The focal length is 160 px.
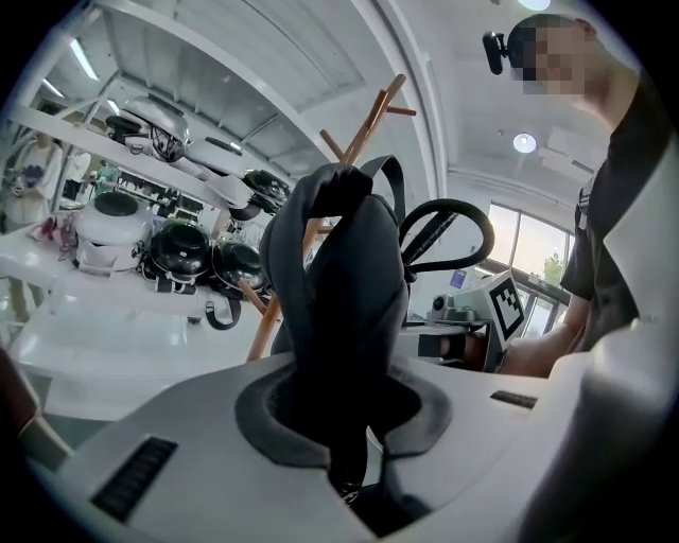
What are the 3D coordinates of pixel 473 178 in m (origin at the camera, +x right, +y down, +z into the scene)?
(4.386, -3.026, 3.901)

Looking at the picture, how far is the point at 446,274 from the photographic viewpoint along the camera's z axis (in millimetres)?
4049

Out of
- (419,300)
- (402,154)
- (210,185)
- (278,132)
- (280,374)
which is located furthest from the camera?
(419,300)

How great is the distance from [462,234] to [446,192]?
2.487 metres

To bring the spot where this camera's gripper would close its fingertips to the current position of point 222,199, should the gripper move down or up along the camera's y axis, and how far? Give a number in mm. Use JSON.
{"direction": "up", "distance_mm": 282}

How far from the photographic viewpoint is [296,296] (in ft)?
0.254

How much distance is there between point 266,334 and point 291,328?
327 mm

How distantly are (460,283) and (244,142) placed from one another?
515.2cm

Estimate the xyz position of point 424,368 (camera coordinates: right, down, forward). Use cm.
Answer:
(4.5, 5.2, 7.2)

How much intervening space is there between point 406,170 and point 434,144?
0.448 metres

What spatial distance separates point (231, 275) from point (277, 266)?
761 mm

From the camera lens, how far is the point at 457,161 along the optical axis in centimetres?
393.5

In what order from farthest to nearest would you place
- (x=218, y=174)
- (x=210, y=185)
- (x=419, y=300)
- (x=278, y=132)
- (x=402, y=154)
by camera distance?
1. (x=419, y=300)
2. (x=402, y=154)
3. (x=278, y=132)
4. (x=218, y=174)
5. (x=210, y=185)

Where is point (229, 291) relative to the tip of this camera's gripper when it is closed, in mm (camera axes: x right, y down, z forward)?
(-518, 40, 553)

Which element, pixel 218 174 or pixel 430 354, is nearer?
pixel 430 354

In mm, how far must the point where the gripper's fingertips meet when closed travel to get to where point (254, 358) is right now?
360

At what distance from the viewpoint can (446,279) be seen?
4.009 meters

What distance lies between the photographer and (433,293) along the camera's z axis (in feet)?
13.211

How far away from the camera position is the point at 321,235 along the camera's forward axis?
1.131ft

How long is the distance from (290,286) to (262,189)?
2.555 feet

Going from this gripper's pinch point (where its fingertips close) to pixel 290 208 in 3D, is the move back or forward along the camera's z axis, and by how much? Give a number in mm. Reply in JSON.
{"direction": "back", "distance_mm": 28}

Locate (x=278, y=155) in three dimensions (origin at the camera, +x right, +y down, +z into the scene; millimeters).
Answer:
(-414, -792, 919)

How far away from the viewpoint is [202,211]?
12.837ft

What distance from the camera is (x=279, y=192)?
27.57 inches

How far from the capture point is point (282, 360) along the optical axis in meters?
0.082

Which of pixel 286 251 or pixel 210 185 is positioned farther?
pixel 210 185

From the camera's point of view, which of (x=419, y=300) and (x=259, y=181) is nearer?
(x=259, y=181)
